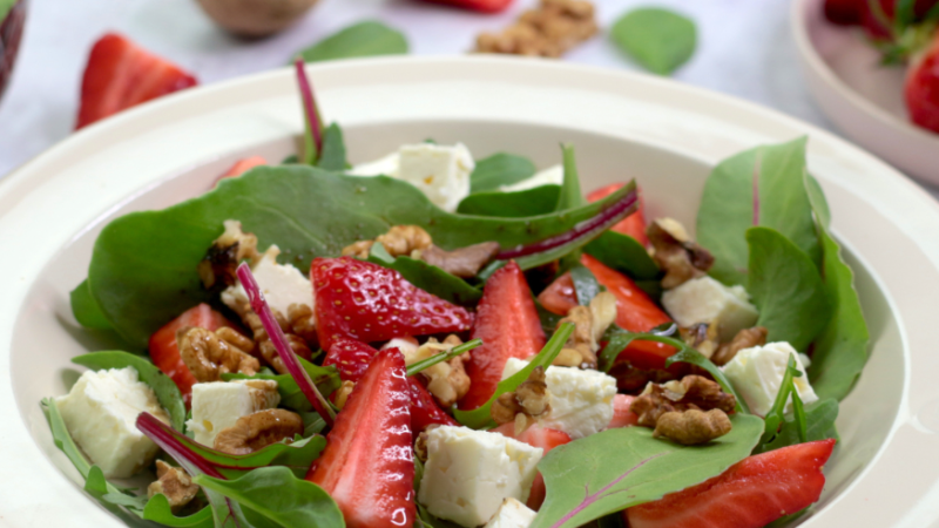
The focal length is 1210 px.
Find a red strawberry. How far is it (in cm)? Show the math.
Position in the image: (376, 304)
Edge pixels: (313, 290), (472, 323)
Apparent span = sqrt((472 - 313)^2 + (323 - 290)^2) = 162 px
Real span: about 3.2 cm
Depth = focal length * real span / apparent span = 1210 * 3.2 / 162 = 23.9 cm
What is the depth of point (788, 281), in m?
0.260
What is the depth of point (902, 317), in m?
0.245
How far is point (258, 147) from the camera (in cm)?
29.9
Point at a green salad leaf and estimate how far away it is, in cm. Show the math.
Position in the image: (276, 217)
Edge pixels: (93, 264), (628, 189)
Apparent span = sqrt((628 - 93)^2 + (264 - 189)^2) = 540 px
Real span: about 11.7 cm
Depth = focal length * real span / apparent span = 1210 * 11.7 / 540 = 26.2 cm
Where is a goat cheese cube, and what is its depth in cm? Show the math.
Position in the image: (574, 398)
Edge pixels: (506, 363), (612, 418)
Apparent span = sqrt((612 - 506)^2 + (418 - 363)^2) = 119 px
Real span: about 2.3 cm
Depth = focal length * real span / apparent span = 1210 * 2.3 / 119 = 23.4 cm
